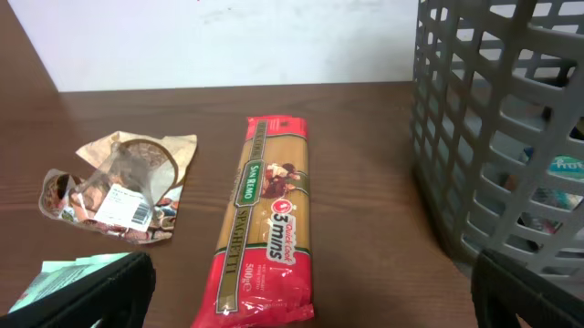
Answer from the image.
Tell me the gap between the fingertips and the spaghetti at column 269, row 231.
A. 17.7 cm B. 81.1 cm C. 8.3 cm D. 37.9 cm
A
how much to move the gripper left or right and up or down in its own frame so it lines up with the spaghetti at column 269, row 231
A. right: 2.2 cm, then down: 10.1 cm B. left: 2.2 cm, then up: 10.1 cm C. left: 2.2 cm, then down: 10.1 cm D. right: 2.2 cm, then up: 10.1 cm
C
